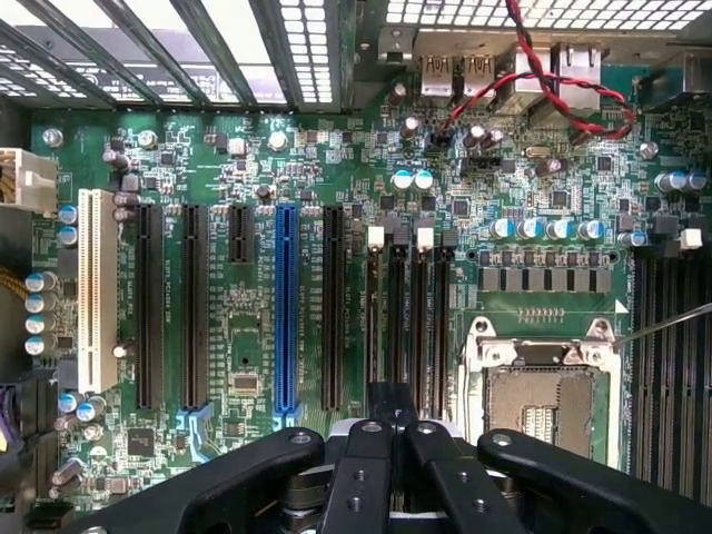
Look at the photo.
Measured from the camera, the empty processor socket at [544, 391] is 20.0 cm away.
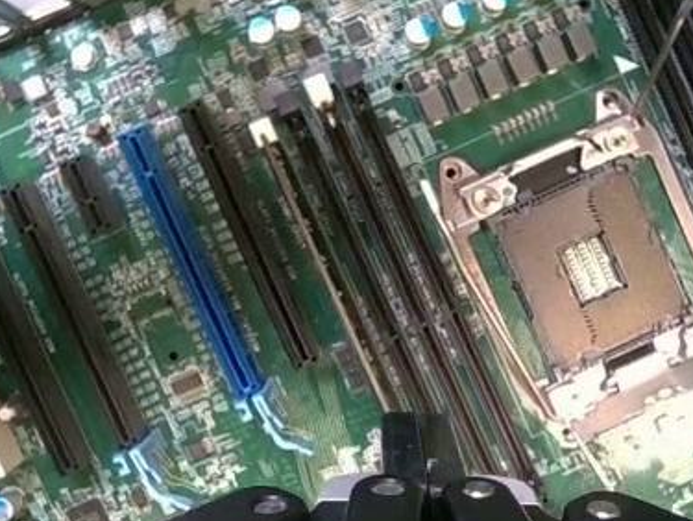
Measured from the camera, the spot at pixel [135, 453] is 22.4 cm away.
